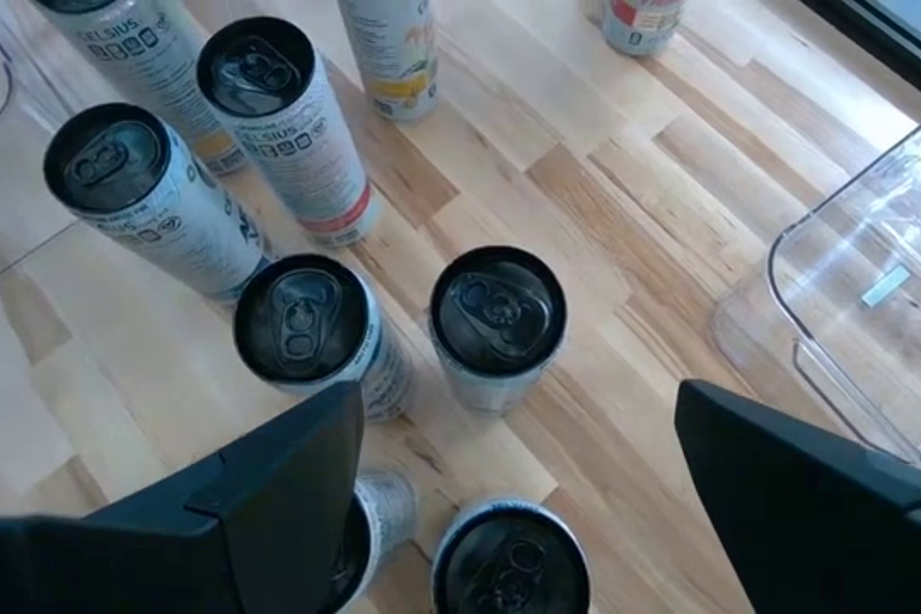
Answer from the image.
Q1. Picture a shutter sliding up over the image from the bottom. Which gets covered first: the white can near (393, 36) or the soda can near (128, 179)?
A1. the soda can

Q2. Slicing the image top to bottom at a point between the white can near (393, 36) and the soda can near (128, 179), would the white can near (393, 36) be in the left or right half?
A2. right

Q3. If the wrist rolled 180 degrees so the camera is upside down, would the white can near (393, 36) show up to the left or right of the soda can near (128, 179)?
A3. left

Q4. If a printer prints this photo starting from its bottom edge, which of the white can near (393, 36) or the soda can near (128, 179) gets printed first?
A4. the soda can

